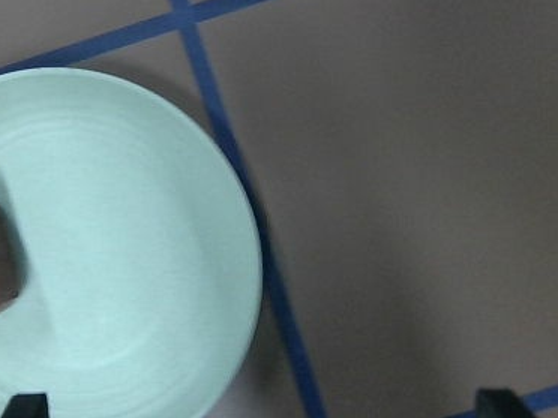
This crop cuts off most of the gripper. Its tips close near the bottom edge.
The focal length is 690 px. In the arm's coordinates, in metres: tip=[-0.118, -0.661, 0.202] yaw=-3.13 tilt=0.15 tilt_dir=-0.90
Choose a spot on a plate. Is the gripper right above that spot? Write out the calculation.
Plate: pixel (131, 321)
Going straight down, the gripper lands at: (263, 277)
Error right in the picture ≈ -0.069 m
Error up in the picture ≈ -0.025 m
Picture right, in the arm's axes = (cos(yaw), sin(yaw)) = (cos(-3.13), sin(-3.13)) = (-1.000, -0.012)
Picture up, in the arm's axes = (-sin(yaw), cos(yaw)) = (0.012, -1.000)
Move = error right * picture right + error up * picture up = -0.069 * (-1.000, -0.012) + (-0.025) * (0.012, -1.000) = (0.069, 0.026) m
Goal = tip + move = (-0.118, -0.661) + (0.069, 0.026) = (-0.049, -0.635) m
Distance to move = sqrt(0.069^2 + 0.026^2) = 0.074 m
Lined up (within 0.02 m)? 0.074 >= 0.02, so no
